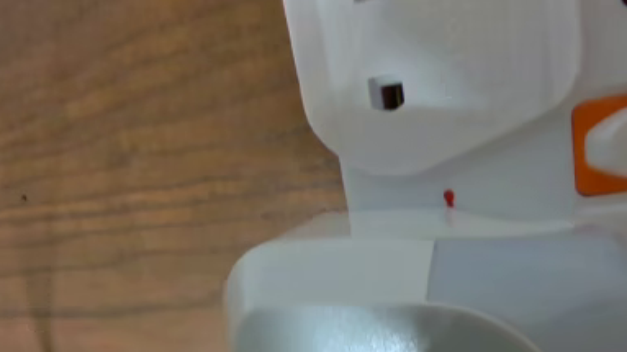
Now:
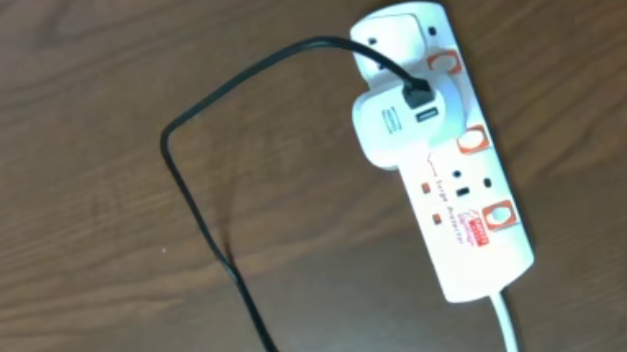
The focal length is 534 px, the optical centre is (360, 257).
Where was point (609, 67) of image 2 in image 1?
out of view
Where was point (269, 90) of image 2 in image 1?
[113, 47]
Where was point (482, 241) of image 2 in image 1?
out of view
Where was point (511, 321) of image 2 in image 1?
out of view
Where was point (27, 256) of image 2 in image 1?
out of view
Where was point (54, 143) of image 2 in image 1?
out of view
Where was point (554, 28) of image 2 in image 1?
out of view
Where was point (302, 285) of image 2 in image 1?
out of view
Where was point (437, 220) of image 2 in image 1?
out of view
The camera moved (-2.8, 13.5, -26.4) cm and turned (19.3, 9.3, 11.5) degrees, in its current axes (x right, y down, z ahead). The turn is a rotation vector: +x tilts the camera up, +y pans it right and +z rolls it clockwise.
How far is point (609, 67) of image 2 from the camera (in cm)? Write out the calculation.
Match in image 1: out of view, so can't triangulate
Depth by eye ~ 36.1 cm
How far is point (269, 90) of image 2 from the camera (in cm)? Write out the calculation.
Match in image 1: (113, 47)
Lens distortion: small
With the camera's turn undone = (113, 47) rotated by (-19.3, -9.3, -11.5) degrees = (-4, 289)
Shift in x = -4 - 269 = -273 px
Pixels from centre = -4 - 360 = -364 px
Depth = (focal length * move right - pixels from centre * move ahead) / shift = (534 * (-2.8) - (-364) * (-26.4)) / (-273) = (-1495.2 - 9609.6) / (-273) = -11104.8 / (-273) = 40.7 cm
